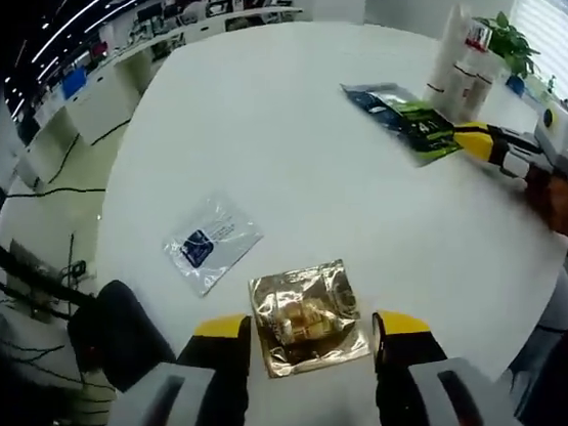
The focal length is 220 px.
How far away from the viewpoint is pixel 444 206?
0.147m

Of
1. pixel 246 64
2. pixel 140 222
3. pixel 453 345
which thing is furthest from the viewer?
pixel 246 64

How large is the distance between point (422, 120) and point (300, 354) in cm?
27.5

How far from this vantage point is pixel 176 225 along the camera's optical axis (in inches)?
6.35

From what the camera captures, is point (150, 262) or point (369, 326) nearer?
point (369, 326)

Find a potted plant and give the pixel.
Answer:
[512, 43]

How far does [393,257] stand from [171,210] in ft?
0.587

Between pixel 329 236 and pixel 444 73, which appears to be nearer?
pixel 329 236

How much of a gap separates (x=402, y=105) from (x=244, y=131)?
203 millimetres

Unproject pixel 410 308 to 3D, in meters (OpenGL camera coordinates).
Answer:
(0.080, -0.062, -0.112)

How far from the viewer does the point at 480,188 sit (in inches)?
6.03

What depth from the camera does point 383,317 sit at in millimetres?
89

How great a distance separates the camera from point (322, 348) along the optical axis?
0.333 feet

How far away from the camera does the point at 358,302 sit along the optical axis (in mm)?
119

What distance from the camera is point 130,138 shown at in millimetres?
247

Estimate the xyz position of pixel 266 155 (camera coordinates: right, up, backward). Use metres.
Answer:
(-0.016, 0.052, -0.191)

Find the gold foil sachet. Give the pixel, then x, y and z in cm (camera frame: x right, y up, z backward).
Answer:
[306, 316], at (1.1, -5.7, -10.8)

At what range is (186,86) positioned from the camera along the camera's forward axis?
313 millimetres

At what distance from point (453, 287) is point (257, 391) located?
0.482 feet
